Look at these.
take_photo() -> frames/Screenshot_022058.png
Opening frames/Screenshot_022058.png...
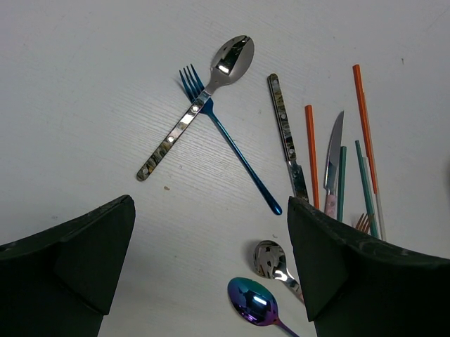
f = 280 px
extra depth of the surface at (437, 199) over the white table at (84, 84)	4.9 inches
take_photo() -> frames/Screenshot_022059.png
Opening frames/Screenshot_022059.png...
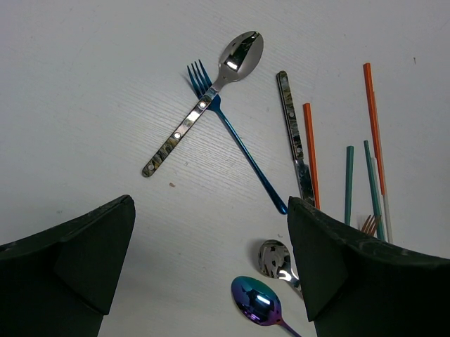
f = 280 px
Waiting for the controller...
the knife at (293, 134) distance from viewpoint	13.9 inches
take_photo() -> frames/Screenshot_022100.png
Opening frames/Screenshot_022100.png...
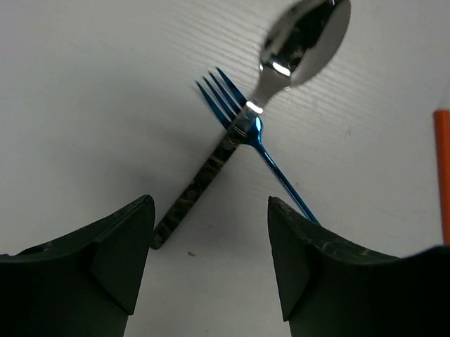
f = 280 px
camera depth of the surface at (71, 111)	7.8 inches
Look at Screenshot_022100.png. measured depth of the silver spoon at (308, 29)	6.2 inches
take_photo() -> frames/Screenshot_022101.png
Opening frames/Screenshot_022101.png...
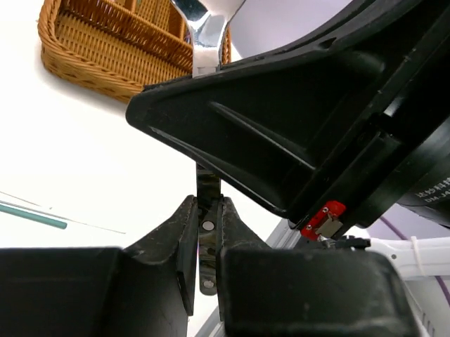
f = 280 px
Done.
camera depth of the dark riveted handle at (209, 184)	5.2 inches
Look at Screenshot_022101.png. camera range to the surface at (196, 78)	4.3 inches
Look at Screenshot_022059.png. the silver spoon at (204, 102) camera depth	12.7 inches
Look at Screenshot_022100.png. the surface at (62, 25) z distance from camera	7.2 inches
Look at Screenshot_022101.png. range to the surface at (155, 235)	3.6 inches
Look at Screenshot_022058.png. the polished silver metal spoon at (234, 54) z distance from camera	12.9 inches
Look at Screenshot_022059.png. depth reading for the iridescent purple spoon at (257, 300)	12.8 inches
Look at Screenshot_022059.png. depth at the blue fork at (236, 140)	13.4 inches
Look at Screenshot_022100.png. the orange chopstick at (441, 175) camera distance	8.1 inches
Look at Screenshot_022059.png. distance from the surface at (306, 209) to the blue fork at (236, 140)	9.0 inches
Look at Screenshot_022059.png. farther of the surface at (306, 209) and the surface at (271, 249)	the surface at (271, 249)
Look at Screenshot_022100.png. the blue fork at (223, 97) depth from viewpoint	7.6 inches
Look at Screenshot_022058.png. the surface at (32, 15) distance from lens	11.6 inches
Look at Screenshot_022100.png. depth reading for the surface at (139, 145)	8.0 inches
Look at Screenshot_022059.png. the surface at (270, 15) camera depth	14.1 inches
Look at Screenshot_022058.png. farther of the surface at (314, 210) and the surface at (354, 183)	the surface at (354, 183)
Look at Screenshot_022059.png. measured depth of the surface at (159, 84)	12.6 inches
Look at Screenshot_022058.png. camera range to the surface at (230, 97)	13.7 inches
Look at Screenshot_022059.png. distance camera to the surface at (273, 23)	14.1 inches
